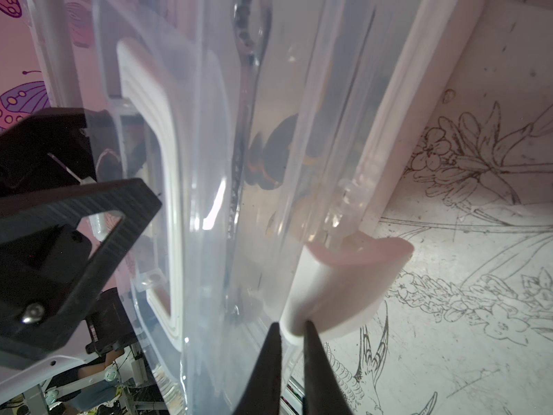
Which has the larger distance to the camera, the spot at pixel <434, 304> or the spot at pixel <47, 310>? Tell me briefly.
It's the spot at pixel <434, 304>.
Is the spot at pixel <460, 339> or the spot at pixel <418, 398> the nearer one? Tell me briefly.
The spot at pixel <460, 339>, by the look of it.
Between the spot at pixel <47, 310> and the spot at pixel <434, 304>, how far is it? Tell me briefly.
Straight line: 0.20 metres.
If I'm looking through this camera, how far away is the spot at pixel <23, 305>? Tell me briefly.
Somewhere near 0.10 metres.
